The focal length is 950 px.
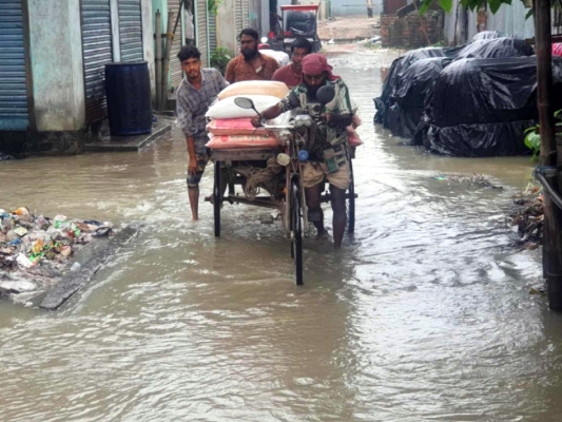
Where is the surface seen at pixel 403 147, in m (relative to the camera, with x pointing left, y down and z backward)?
(-1.73, -0.90, -13.50)

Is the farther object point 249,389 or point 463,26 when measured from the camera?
point 463,26

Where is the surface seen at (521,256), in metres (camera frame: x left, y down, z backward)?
(-1.88, 0.36, -7.47)

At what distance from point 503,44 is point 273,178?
732 cm

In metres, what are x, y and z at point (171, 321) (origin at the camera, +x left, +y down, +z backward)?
(0.71, 0.71, -6.12)

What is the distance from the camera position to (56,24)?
41.2ft

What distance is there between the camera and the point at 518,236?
804cm

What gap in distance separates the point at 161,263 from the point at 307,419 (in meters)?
3.13

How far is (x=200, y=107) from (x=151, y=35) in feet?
30.7

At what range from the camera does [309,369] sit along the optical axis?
207 inches

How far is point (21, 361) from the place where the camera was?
17.8ft

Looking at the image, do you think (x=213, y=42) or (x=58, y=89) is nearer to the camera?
(x=58, y=89)

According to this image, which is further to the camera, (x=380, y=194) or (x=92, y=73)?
(x=92, y=73)

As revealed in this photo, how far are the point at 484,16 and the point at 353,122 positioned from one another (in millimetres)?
15671

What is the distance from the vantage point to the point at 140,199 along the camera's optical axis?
999 cm

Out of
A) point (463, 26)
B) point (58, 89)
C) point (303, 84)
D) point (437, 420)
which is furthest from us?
point (463, 26)

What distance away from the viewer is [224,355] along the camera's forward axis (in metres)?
5.49

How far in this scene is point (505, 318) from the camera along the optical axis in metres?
6.09

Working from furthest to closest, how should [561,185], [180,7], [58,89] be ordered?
[180,7] > [58,89] > [561,185]

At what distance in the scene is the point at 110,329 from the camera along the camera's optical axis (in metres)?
5.97

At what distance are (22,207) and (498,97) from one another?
6176 mm

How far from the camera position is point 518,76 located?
40.2 ft

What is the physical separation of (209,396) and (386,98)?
36.7 feet
